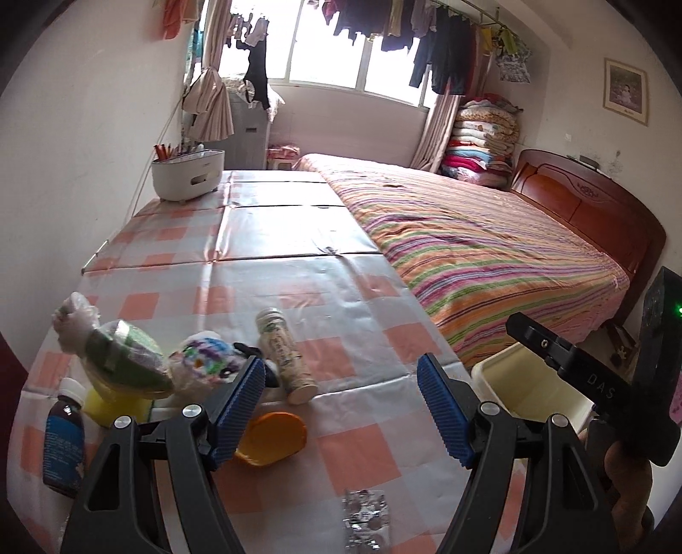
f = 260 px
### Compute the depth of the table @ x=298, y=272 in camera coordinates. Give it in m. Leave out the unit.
0.385

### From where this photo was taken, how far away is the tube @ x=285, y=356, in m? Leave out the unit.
0.224

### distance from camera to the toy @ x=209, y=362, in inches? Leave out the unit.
7.1

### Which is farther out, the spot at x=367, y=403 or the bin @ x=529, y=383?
bin @ x=529, y=383

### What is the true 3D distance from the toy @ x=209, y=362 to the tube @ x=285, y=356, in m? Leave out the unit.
0.069

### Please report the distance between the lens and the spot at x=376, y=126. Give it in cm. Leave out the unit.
243.6

